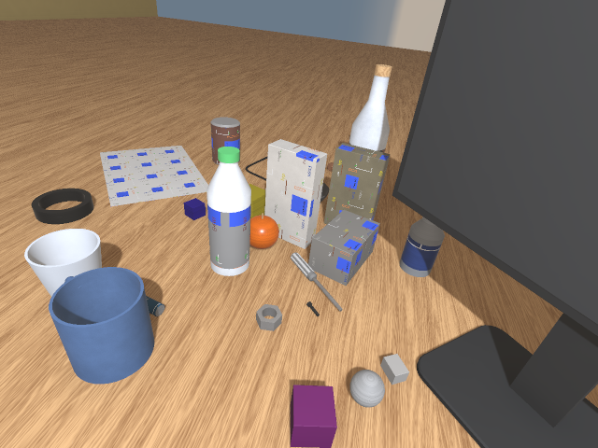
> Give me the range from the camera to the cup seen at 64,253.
Roughly 49.2 centimeters from the viewpoint.
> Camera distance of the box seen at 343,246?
That's 55.4 centimeters.
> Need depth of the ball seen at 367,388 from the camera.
Looks like 38.4 centimeters.
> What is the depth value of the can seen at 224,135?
The depth is 87.2 centimeters.
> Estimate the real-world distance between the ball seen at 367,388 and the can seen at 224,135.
Close to 68.5 centimeters.
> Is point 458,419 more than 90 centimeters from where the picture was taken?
No.
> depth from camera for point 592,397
It's roughly 44.4 centimeters from the lens.
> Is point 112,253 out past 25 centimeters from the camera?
Yes.
